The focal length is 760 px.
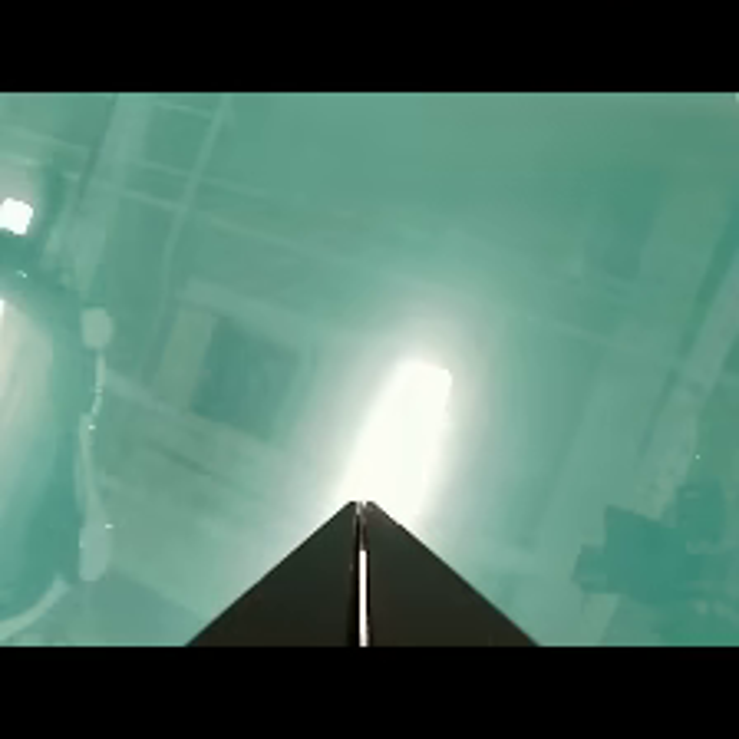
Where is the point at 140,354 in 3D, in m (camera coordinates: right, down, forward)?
(-0.117, -0.036, 0.490)

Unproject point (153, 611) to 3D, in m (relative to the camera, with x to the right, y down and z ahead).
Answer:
(-0.104, 0.126, 0.472)

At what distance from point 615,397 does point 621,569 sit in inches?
3.37

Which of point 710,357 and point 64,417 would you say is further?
point 64,417

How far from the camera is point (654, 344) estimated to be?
376 millimetres

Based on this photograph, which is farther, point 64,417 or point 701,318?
point 64,417

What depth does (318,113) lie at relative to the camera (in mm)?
460

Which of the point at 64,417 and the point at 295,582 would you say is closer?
the point at 295,582

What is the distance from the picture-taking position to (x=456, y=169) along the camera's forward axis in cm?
42.2

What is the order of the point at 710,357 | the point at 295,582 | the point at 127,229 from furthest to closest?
the point at 127,229, the point at 710,357, the point at 295,582

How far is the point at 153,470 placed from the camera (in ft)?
1.571

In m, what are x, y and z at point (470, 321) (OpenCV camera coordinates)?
(0.082, -0.049, 0.413)

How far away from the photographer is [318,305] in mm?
448

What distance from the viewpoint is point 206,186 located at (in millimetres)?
489

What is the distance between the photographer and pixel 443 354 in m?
0.418

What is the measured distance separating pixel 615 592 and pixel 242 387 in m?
0.236

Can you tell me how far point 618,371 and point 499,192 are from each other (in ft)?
0.379

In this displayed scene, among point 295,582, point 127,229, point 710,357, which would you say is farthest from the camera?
point 127,229

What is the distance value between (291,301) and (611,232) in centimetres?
18.1

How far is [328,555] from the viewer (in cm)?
13.5

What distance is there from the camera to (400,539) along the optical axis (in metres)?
0.142

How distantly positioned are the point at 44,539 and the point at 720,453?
0.407 m

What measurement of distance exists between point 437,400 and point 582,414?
0.250ft
